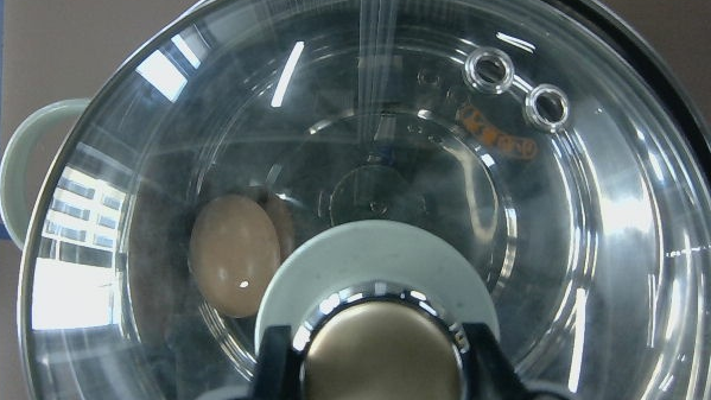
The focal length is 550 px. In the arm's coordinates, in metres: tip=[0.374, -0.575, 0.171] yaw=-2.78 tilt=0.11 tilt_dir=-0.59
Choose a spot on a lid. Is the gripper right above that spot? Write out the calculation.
Lid: at (443, 132)
Going straight down, the gripper lands at: (375, 355)
Gap right in the image ~ 0.035 m
Gap up in the image ~ 0.068 m
Image right, in the arm's axes = (cos(yaw), sin(yaw)) = (cos(-2.78), sin(-2.78)) = (-0.935, -0.354)
Image up, in the arm's axes = (-sin(yaw), cos(yaw)) = (0.354, -0.935)
Move = gap right * image right + gap up * image up = 0.035 * (-0.935, -0.354) + 0.068 * (0.354, -0.935) = (-0.009, -0.076) m
New position = tip + move = (0.374, -0.575) + (-0.009, -0.076) = (0.365, -0.651) m
Distance to move = sqrt((-0.009)**2 + (-0.076)**2) = 0.077 m
Lined up (within 0.02 m)? 0.077 >= 0.02, so no
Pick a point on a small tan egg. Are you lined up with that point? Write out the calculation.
Small tan egg: at (234, 251)
Going straight down, the gripper lands at: (375, 355)
Gap right in the image ~ -0.064 m
Gap up in the image ~ 0.014 m
Image right, in the arm's axes = (cos(yaw), sin(yaw)) = (cos(-2.78), sin(-2.78)) = (-0.935, -0.354)
Image up, in the arm's axes = (-sin(yaw), cos(yaw)) = (0.354, -0.935)
Move = gap right * image right + gap up * image up = -0.064 * (-0.935, -0.354) + 0.014 * (0.354, -0.935) = (0.065, 0.010) m
New position = tip + move = (0.374, -0.575) + (0.065, 0.010) = (0.439, -0.565) m
Distance to move = sqrt(0.065**2 + 0.010**2) = 0.066 m
Lined up (within 0.02 m)? 0.066 >= 0.02, so no
